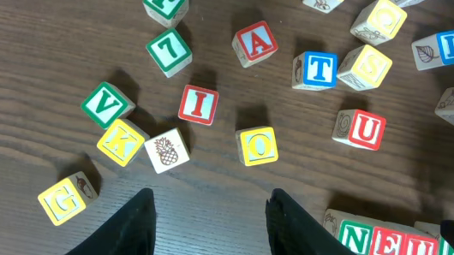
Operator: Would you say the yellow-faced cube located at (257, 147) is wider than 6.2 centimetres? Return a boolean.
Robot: False
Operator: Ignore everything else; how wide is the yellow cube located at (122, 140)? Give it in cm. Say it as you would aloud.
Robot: Three centimetres.
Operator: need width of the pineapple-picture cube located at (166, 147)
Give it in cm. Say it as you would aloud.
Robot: Three centimetres.
